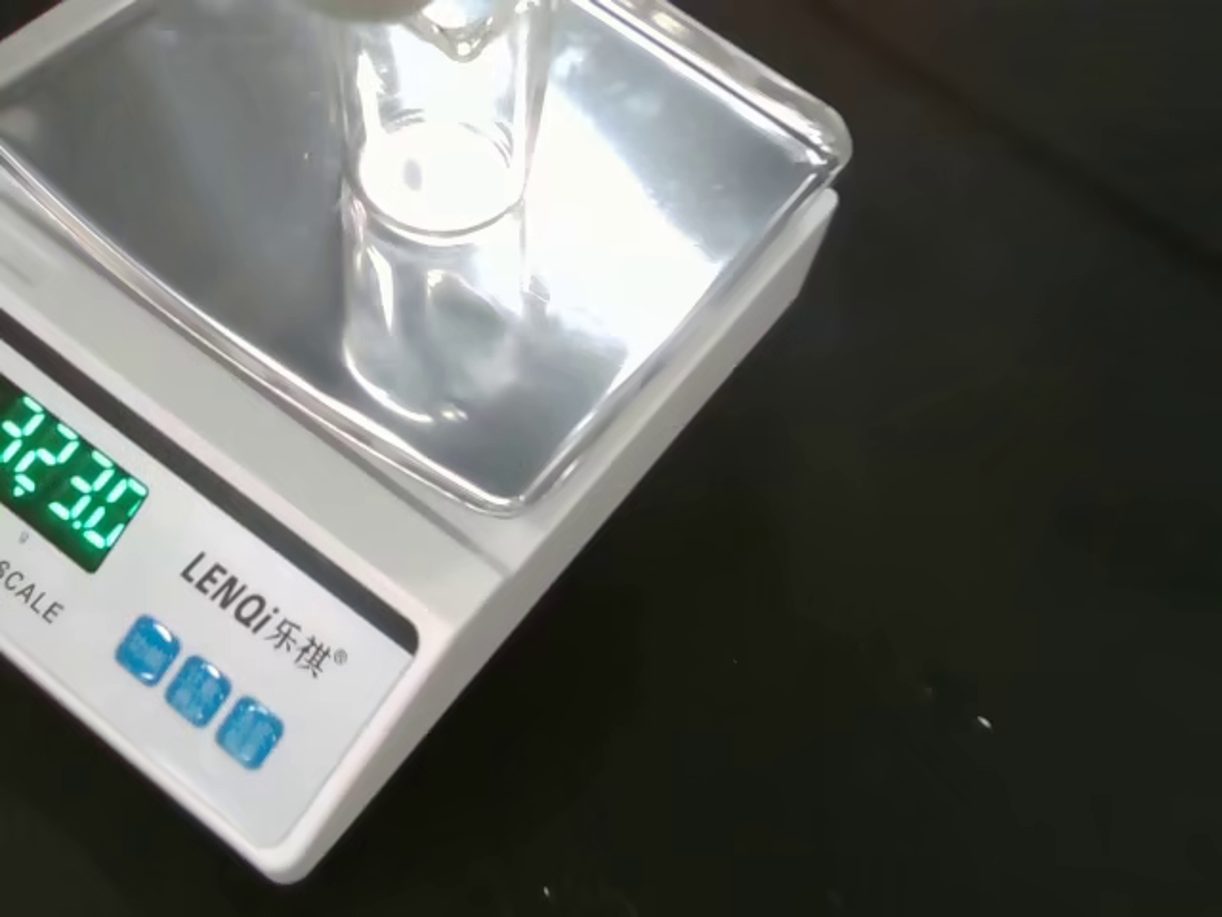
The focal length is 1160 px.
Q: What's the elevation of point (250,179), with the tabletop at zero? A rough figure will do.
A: 3 inches.
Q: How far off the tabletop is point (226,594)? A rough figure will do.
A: 2 inches.
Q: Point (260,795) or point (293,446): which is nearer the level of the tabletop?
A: Point (260,795).
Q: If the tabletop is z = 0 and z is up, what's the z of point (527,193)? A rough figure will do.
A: 3 inches.
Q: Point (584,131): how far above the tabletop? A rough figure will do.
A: 3 inches.
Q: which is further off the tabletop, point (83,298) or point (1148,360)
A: Point (83,298).
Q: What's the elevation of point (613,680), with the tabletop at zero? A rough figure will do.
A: 0 inches.
